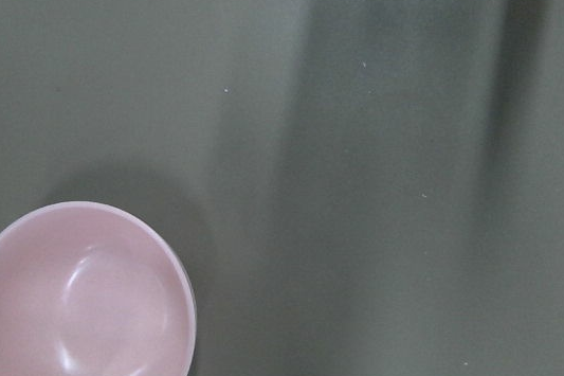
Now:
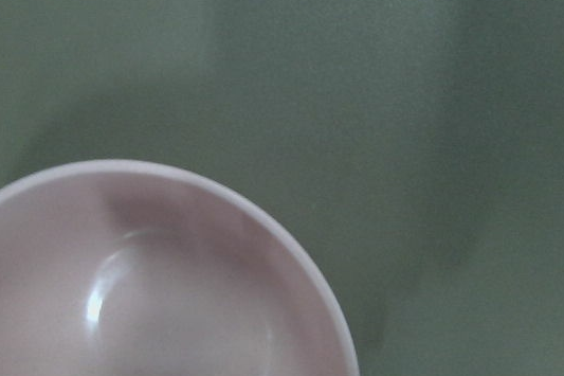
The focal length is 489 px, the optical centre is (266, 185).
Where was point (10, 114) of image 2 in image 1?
[36, 179]
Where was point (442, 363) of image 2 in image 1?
[277, 340]
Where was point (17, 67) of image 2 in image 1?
[43, 153]
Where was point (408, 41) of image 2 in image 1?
[260, 146]
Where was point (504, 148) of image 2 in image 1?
[313, 208]
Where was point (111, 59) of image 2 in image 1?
[96, 151]
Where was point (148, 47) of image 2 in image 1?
[117, 144]
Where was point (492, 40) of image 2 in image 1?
[306, 147]
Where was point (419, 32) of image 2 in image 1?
[266, 141]
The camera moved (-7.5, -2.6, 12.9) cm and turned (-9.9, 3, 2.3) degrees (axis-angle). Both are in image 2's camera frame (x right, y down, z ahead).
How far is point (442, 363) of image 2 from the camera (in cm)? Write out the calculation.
Same point in image 1: (277, 340)
Lens distortion: small
With the camera's turn undone = (277, 340) rotated by (9.9, -3, -2.3) degrees = (256, 251)
Disparity in x = 256 − 442 = -186 px
Pixels from centre = 256 − 266 = -10 px
Depth = (focal length × move right − pixels from centre × move ahead) / disparity = (489 × (-7.5) − (-10) × 12.9) / (-186) = (-3667.5 − (-129)) / (-186) = -3538.5 / (-186) = 19.0 cm
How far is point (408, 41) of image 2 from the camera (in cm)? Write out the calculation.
Same point in image 1: (260, 146)
Lens distortion: small
With the camera's turn undone = (260, 146) rotated by (9.9, -3, -2.3) degrees = (230, 60)
Disparity in x = 230 − 408 = -178 px
Pixels from centre = 230 − 266 = -36 px
Depth = (focal length × move right − pixels from centre × move ahead) / disparity = (489 × (-7.5) − (-36) × 12.9) / (-178) = (-3667.5 − (-464.4)) / (-178) = -3203.1 / (-178) = 18.0 cm
